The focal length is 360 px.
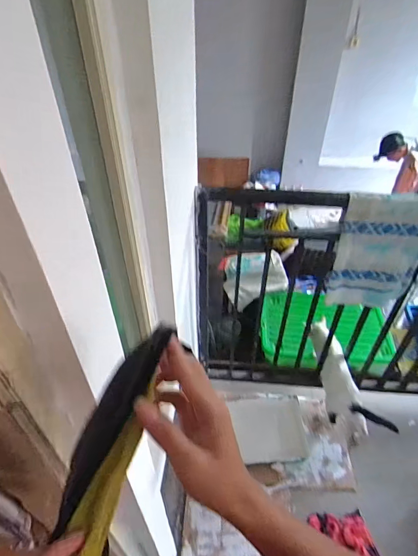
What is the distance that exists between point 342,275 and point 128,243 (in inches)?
30.80

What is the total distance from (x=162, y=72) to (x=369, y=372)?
57.65 inches

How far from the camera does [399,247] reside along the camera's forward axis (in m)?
1.07

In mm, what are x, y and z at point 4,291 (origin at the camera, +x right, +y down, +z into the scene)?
(-165, 11, 291)

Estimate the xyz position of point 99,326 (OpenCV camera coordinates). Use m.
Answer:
(-0.121, 0.054, 0.397)

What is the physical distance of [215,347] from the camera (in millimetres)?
2025

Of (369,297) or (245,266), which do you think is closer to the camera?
(369,297)

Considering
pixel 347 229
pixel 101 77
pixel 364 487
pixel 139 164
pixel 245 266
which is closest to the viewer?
pixel 101 77

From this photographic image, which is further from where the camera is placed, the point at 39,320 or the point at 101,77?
the point at 101,77

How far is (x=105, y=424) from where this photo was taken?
282 mm

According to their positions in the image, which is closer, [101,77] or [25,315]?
[25,315]

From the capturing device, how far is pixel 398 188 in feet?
8.42

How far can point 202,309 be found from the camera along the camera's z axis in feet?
4.44

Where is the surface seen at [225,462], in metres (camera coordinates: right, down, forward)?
(0.014, 0.147, 0.279)

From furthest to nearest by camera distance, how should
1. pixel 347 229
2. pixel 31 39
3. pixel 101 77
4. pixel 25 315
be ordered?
pixel 347 229, pixel 101 77, pixel 25 315, pixel 31 39

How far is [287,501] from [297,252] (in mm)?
1410

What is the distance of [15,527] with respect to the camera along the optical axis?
379 mm

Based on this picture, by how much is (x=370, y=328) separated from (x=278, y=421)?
566 millimetres

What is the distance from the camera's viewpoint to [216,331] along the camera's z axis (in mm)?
1998

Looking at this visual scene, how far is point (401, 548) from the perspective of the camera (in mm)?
1342

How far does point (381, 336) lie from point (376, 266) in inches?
16.38

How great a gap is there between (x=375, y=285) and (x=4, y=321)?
1.17 meters

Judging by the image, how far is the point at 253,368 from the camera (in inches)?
64.11
